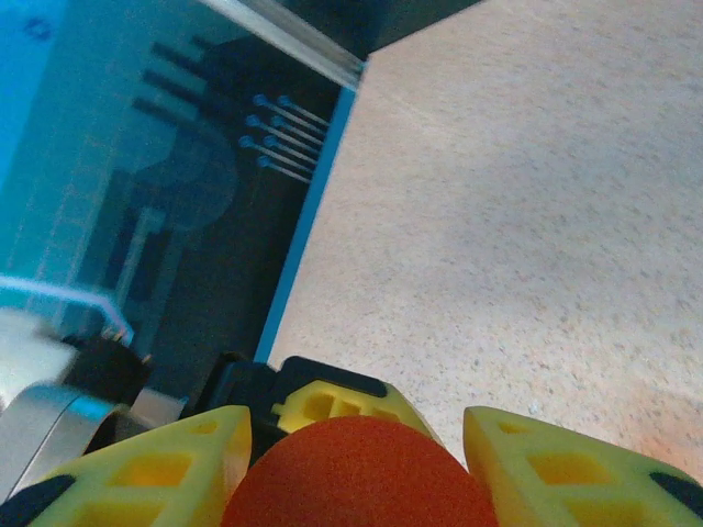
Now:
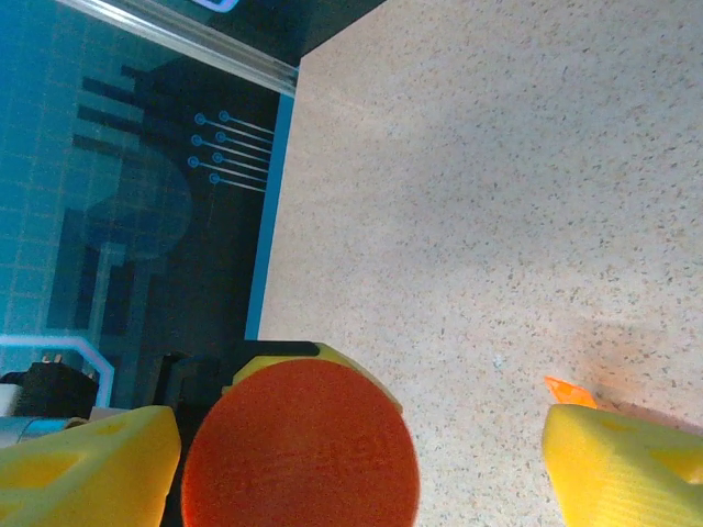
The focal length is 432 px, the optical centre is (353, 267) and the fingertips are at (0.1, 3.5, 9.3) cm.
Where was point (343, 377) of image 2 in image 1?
[429, 451]
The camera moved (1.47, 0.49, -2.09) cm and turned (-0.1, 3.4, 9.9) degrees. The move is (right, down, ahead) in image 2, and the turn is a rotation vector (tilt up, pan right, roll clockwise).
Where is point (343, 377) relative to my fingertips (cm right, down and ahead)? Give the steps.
Match in image 1: (429, 451)
Lens distortion: small
Corrected for the turn = (429, 451) rotated by (0.1, -3.4, -9.9) degrees = (433, 435)
Disparity in x = 433 - 343 = 90 px
Pixels from centre = 433 - 353 = 80 px
Depth = (focal length * move right - pixels from centre * move ahead) / disparity = (432 * 1.47 - 80 * (-2.09)) / 90 = (635.04 - (-167.2)) / 90 = 802.24 / 90 = 8.9 cm
Right of the camera = (x - centre x) * depth / focal length = (343 - 353) * 8.9 / 432 = -0.2 cm
Down from the camera = (y - centre y) * depth / focal length = (377 - 267) * 8.9 / 432 = 2.3 cm
From the fingertips = (right, down, depth) - fingertips = (-0.2, 2.3, 8.9) - (0.1, 3.5, 9.3) = (-0.3, -1.2, -0.4) cm
Would the fingertips close on that exact spot? maybe
